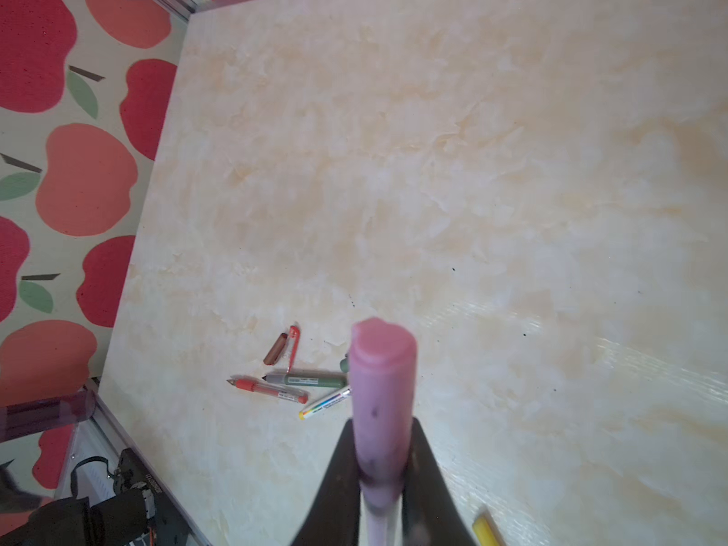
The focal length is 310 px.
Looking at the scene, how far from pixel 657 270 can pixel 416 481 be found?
236mm

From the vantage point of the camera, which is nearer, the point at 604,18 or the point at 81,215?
the point at 604,18

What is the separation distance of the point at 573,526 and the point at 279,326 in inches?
12.75

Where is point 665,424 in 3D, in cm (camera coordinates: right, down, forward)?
(19.8, 9.3, 19.4)

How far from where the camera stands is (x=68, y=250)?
0.587 m

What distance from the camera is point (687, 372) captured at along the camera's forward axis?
7.45 inches

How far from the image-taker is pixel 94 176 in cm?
58.7

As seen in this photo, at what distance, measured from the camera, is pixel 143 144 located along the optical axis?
63.0 cm

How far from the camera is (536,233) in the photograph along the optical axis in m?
0.241

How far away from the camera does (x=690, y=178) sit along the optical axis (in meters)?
0.193

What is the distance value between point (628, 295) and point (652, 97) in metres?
0.136

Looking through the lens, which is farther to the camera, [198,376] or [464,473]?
[198,376]

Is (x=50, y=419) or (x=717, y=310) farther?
(x=50, y=419)

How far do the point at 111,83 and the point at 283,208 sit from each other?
1.508 ft

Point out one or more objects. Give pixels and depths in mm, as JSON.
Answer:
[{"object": "brown cap", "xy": [275, 348], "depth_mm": 375}]

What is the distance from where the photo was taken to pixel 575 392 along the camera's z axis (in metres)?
0.221

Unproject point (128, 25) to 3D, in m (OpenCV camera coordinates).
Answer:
(-0.428, -0.423, 0.564)

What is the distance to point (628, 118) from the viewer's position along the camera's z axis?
213 millimetres
